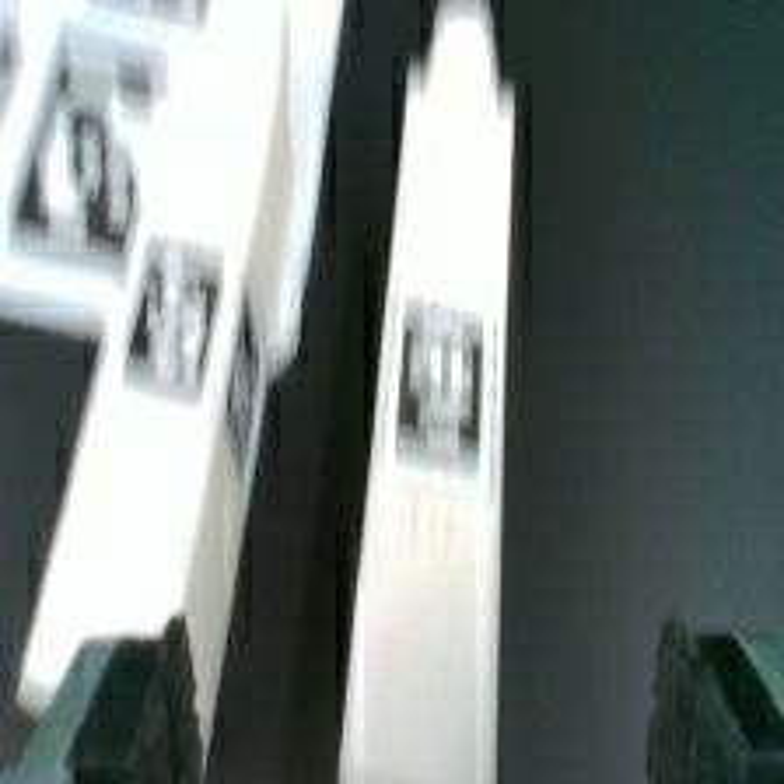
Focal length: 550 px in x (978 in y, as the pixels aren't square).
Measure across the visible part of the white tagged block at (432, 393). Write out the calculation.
Real size ≈ 3.1 cm
Opposite edges: (378, 392), (501, 396)
Size in pixels = √((501 - 378)² + (396 - 392)²) = 123 px
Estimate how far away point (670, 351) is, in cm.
18.1
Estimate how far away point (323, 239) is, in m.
0.197
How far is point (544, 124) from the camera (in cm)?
21.8
